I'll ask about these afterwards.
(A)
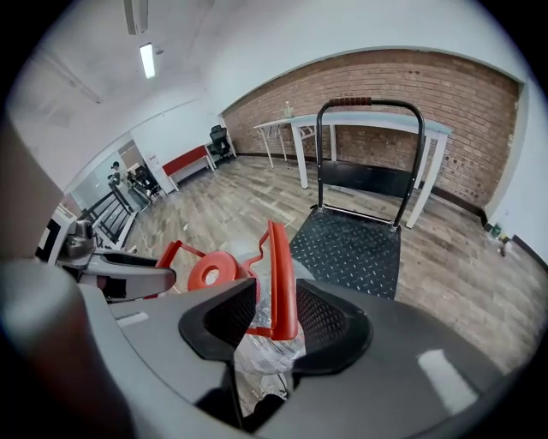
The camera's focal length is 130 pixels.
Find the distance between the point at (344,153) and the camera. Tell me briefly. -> It's roughly 1.54 m from the lens.
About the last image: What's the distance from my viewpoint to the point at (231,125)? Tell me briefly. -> About 3.18 m from the camera.
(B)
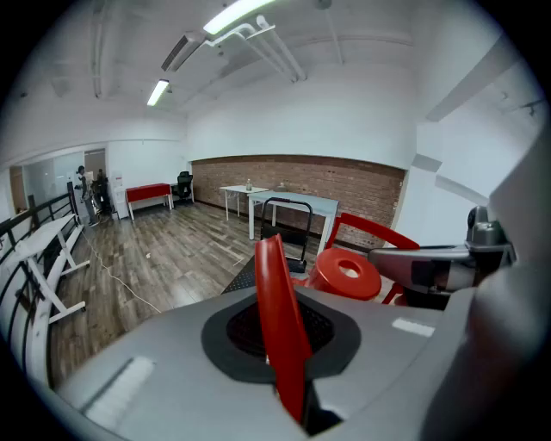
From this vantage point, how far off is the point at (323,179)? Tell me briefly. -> Roughly 1.98 m.
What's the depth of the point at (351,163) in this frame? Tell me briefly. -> That's 1.69 m.
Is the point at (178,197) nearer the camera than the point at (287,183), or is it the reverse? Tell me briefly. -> The nearer one is the point at (287,183).
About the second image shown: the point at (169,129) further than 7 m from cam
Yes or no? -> No
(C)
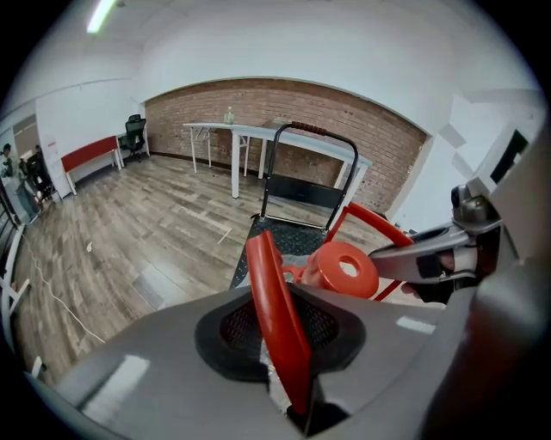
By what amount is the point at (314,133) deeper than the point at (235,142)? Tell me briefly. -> By about 0.37 m.
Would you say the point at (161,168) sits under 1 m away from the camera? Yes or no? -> No
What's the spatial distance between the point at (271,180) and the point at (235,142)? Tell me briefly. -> Approximately 0.66 m.
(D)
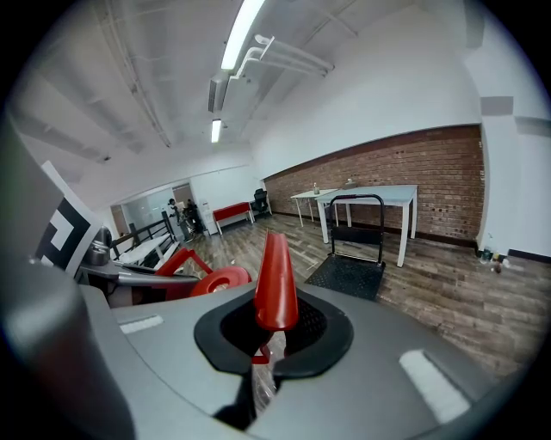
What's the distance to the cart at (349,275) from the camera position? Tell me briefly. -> Roughly 0.99 m.
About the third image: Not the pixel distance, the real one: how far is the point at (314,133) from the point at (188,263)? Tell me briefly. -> Roughly 1.88 m.
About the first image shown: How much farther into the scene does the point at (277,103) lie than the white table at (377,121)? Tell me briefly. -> About 1.21 m further away.
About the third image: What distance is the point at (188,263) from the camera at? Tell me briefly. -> Maybe 0.74 m.
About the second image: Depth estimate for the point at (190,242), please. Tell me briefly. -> Around 1.83 m.
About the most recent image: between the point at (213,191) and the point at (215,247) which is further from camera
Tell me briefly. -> The point at (213,191), I'd say.
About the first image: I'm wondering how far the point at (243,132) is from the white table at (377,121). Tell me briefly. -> 3.30 m or so.
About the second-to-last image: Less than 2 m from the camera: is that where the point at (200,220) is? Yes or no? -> Yes
